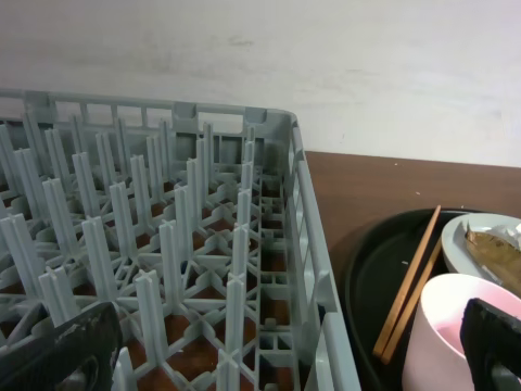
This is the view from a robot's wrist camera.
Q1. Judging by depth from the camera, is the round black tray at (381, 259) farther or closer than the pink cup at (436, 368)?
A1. farther

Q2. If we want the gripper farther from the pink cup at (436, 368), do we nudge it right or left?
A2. left

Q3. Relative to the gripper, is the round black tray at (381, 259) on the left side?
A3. no

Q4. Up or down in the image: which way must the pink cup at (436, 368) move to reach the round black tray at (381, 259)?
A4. up

